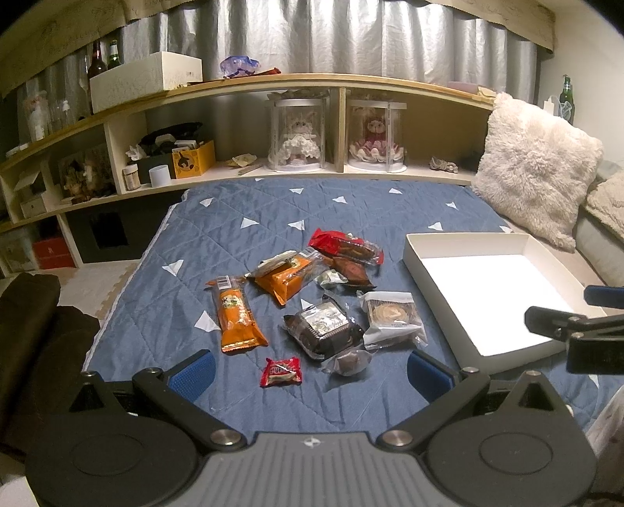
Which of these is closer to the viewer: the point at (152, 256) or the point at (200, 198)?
The point at (152, 256).

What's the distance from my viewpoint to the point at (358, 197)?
661 millimetres.

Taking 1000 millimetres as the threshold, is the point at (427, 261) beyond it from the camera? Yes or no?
No.

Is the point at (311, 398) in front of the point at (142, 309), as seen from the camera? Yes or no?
Yes.

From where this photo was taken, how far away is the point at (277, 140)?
742 millimetres.

